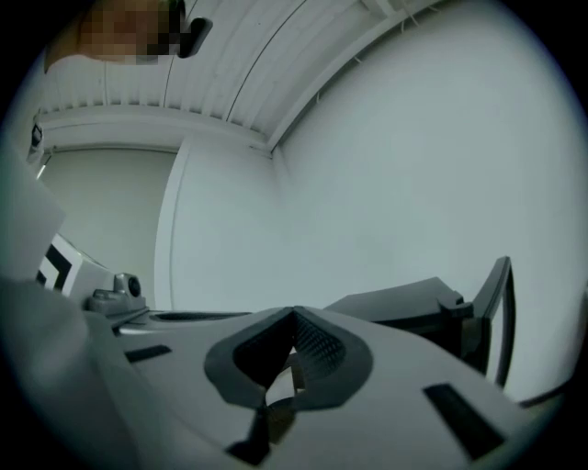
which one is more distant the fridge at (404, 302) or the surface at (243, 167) the surface at (243, 167)
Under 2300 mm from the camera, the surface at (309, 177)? yes
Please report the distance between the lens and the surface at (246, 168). 1266 mm
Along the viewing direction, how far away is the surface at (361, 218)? 769 mm
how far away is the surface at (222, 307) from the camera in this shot 766 mm
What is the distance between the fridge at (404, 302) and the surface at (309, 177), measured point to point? 1092 mm
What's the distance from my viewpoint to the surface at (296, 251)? 1204 mm
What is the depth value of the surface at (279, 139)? 1420 mm
